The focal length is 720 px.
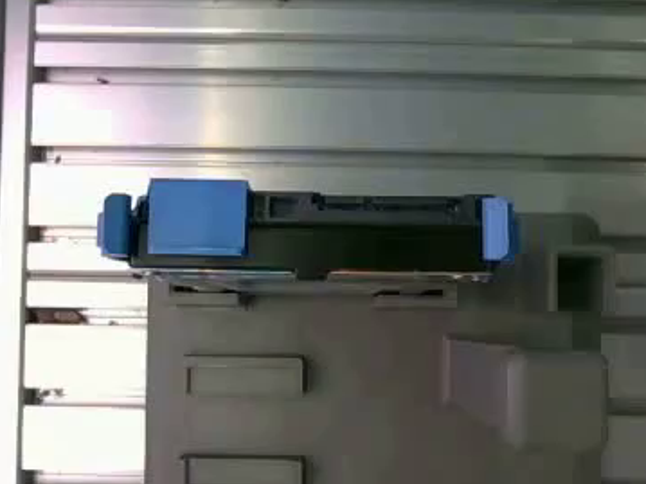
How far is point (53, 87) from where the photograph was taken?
357 mm

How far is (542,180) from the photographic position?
1.169 feet

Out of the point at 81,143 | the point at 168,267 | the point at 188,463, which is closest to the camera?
the point at 168,267

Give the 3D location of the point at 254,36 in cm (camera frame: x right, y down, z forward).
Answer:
(-3.4, -10.2, 36.4)

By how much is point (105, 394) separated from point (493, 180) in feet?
0.714

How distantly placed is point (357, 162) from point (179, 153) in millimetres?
88

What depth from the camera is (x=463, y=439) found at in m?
0.335

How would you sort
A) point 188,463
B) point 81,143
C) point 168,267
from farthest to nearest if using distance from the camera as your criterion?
point 81,143 > point 188,463 > point 168,267

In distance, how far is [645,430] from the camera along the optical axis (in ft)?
1.133

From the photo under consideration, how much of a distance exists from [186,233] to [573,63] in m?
0.250

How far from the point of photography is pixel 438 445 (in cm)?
33.5

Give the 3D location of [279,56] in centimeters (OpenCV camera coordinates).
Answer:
(-2.2, -9.2, 36.1)

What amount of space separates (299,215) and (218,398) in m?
0.165

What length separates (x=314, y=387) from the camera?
1.099ft

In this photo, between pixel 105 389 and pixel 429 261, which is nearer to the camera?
pixel 429 261

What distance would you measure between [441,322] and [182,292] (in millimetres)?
123

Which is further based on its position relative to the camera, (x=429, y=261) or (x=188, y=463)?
(x=188, y=463)

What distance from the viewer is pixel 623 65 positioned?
363 millimetres

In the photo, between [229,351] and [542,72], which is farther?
[542,72]

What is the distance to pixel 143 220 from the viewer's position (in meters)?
0.195

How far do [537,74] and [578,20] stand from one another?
1.36 inches

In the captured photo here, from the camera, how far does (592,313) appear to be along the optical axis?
34.2 centimetres

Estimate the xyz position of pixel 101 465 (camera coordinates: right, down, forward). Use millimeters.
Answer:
(-108, 109, 339)
